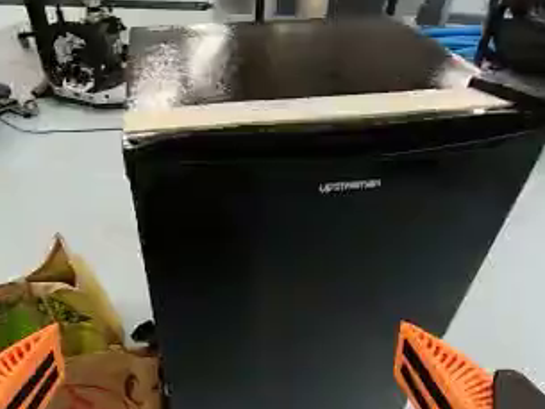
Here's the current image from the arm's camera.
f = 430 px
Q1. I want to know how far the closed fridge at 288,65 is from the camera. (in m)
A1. 0.571m

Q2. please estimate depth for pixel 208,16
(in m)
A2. 3.689m

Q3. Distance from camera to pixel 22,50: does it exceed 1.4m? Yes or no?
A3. yes

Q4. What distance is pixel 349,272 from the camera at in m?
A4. 0.550m

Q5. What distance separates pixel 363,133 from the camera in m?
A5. 0.446m

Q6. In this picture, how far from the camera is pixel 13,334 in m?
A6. 0.927m

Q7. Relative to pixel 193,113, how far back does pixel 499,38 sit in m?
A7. 1.578m

